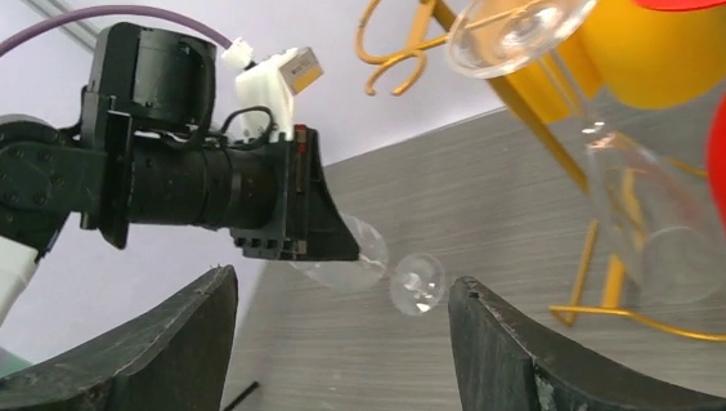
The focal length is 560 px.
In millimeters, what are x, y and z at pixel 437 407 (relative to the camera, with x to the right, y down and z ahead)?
(74, 203, 554)

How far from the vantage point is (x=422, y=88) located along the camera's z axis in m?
0.785

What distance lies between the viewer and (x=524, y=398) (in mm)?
84

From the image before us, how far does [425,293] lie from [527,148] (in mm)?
219

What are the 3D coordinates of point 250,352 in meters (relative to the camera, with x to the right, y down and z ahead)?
(-0.167, 0.217, 0.813)

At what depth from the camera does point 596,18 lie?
0.331m

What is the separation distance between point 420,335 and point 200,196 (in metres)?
0.346

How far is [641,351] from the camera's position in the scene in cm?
45.7

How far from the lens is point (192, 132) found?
355 millimetres

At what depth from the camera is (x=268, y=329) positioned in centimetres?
81.7

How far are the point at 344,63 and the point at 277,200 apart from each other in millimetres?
430

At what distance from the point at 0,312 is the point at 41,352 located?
0.500 metres

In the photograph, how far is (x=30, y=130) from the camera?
294 millimetres

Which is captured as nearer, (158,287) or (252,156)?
(252,156)

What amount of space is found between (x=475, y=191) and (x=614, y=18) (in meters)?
0.379

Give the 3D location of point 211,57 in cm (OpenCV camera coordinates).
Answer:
(-9.5, -9.2, 34.9)

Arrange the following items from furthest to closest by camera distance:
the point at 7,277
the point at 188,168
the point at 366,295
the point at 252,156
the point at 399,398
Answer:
the point at 366,295 > the point at 399,398 > the point at 252,156 > the point at 188,168 > the point at 7,277

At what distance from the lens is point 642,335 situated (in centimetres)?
46.4

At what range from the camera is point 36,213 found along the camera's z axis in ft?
0.980

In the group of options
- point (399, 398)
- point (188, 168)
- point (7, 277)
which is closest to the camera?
point (7, 277)

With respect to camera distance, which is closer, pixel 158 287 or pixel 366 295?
pixel 366 295

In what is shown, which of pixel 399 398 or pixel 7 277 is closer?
pixel 7 277

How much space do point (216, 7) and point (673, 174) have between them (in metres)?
0.638
